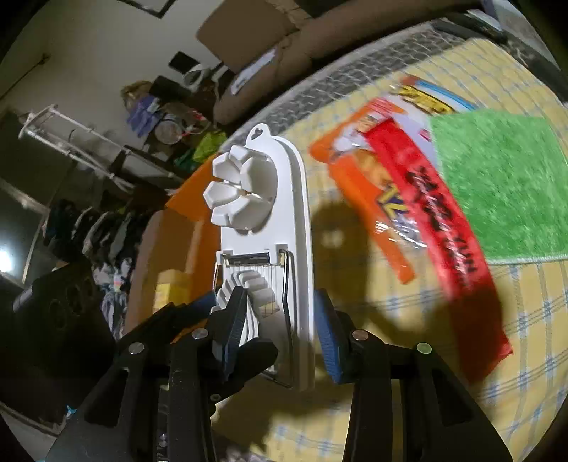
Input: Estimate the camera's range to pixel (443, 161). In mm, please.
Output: 149
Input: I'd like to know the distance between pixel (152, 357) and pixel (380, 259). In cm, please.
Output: 19.0
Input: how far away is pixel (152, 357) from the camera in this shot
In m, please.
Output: 0.065
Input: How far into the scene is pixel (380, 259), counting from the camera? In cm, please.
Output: 18.7
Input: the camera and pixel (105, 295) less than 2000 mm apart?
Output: yes
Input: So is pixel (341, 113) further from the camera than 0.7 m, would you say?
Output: no
